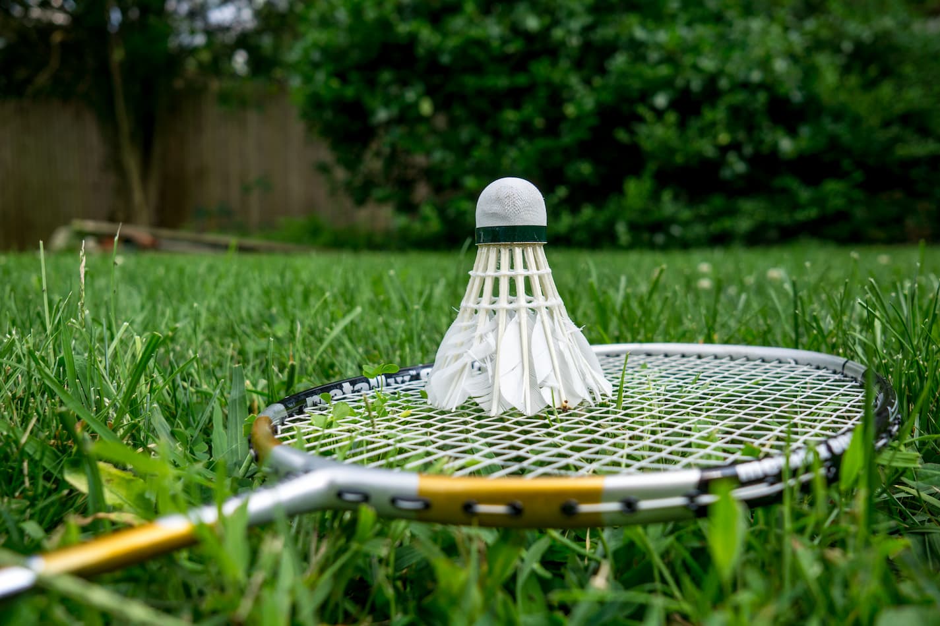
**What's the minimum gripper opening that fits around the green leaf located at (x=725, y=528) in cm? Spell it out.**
One centimetre.

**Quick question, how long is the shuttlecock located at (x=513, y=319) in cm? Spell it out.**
Nine centimetres.

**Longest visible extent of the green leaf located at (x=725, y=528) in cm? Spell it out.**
Three centimetres.

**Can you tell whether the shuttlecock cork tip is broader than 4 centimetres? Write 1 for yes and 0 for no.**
0

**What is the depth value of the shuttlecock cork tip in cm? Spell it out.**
Thirty-six centimetres.

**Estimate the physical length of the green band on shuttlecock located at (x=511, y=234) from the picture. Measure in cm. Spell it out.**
Three centimetres.

